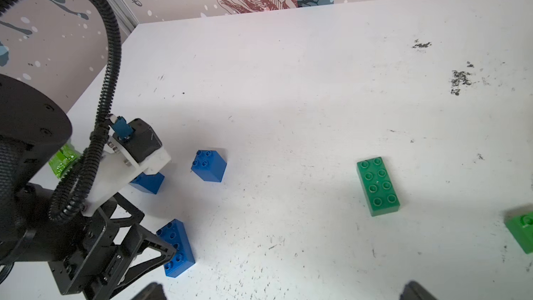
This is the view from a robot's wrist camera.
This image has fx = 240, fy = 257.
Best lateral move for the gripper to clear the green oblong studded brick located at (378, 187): left.
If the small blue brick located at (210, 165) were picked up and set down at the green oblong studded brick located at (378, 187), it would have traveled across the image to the right.
